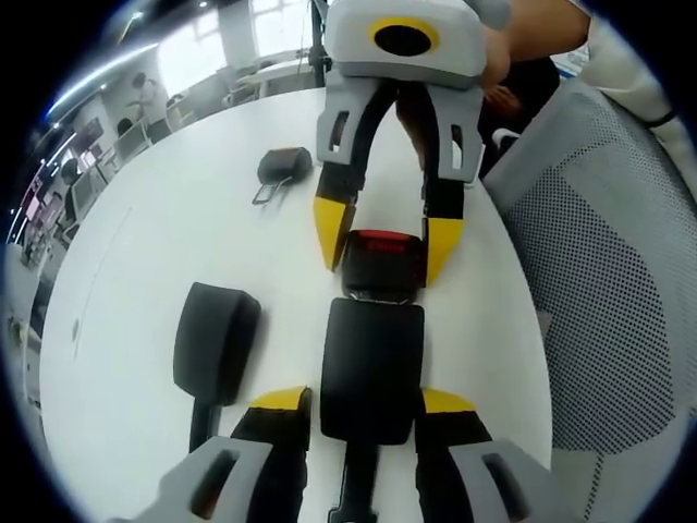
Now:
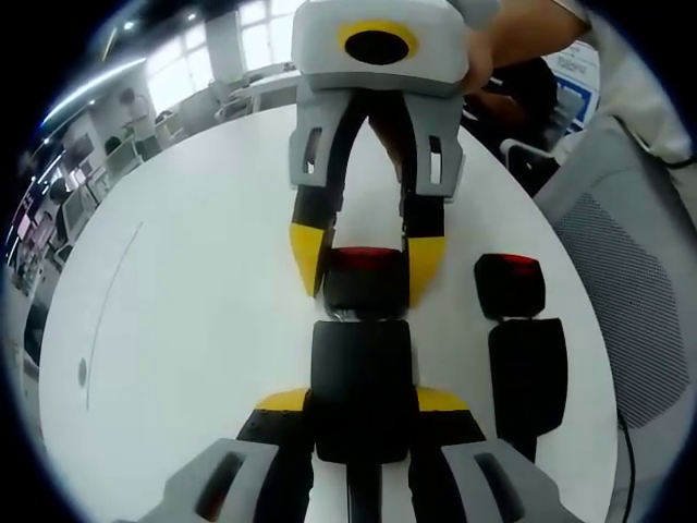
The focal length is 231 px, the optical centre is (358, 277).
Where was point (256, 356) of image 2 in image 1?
[170, 310]
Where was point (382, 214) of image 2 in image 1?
[288, 196]
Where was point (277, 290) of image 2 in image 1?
[193, 261]
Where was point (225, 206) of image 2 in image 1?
[185, 194]
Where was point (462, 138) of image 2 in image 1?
hidden
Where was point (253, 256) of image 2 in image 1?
[187, 235]
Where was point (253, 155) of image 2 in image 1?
[219, 147]
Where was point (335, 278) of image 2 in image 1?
moved
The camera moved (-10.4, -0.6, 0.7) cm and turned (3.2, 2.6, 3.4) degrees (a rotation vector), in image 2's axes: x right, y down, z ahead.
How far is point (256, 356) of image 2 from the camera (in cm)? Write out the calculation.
Same point in image 1: (170, 310)
Lens distortion: too large to triangulate
Depth by eye ≈ 13.7 cm
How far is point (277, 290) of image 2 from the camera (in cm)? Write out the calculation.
Same point in image 1: (193, 261)
Lens distortion: too large to triangulate
Depth by eye ≈ 16.4 cm
